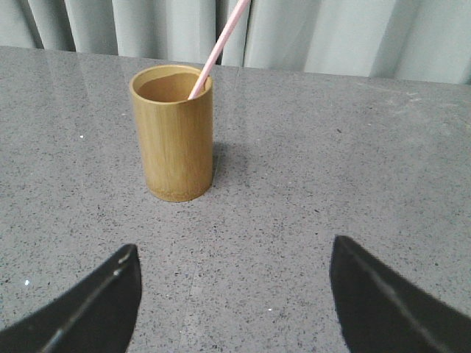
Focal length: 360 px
Q: Quick one: depth of the tan bamboo cylinder at pixel <174, 132>? Give it in centimetres.
A: 34.3 centimeters
Q: Quick one: depth of the pale pink chopstick at pixel <219, 45>? Give it in centimetres.
A: 35.4 centimeters
Q: Is the tan bamboo cylinder at pixel <174, 132>'s width under 3 centimeters? Reply YES or NO.
A: NO
